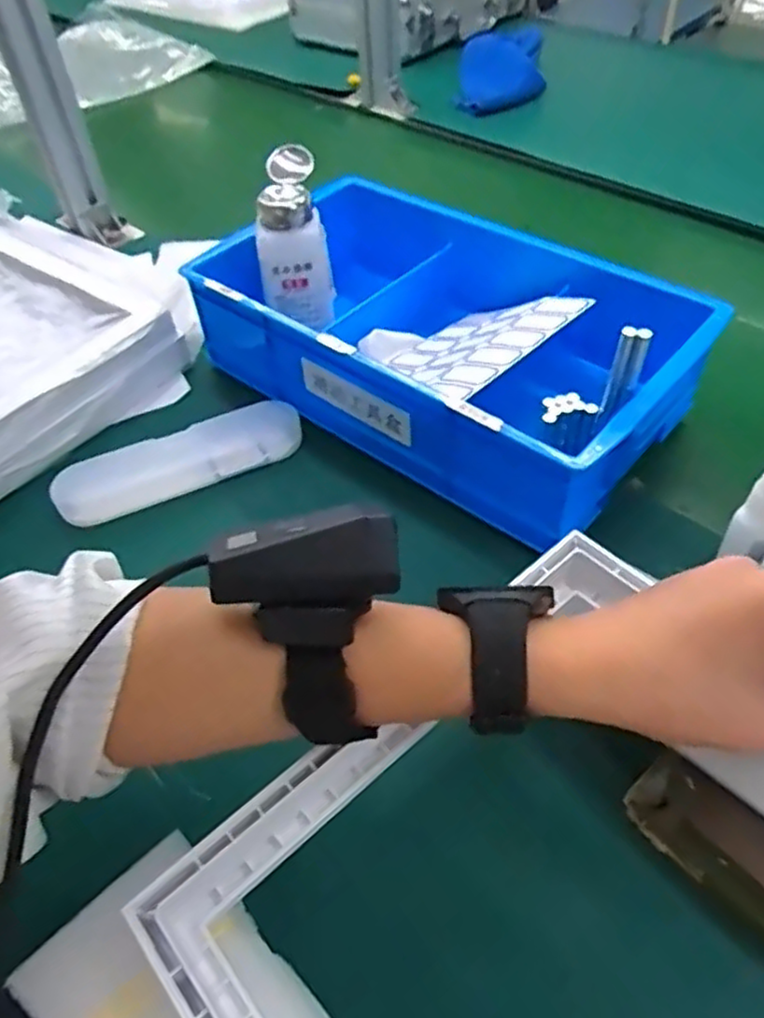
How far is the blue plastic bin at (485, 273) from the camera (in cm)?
53.8
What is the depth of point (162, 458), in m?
0.506
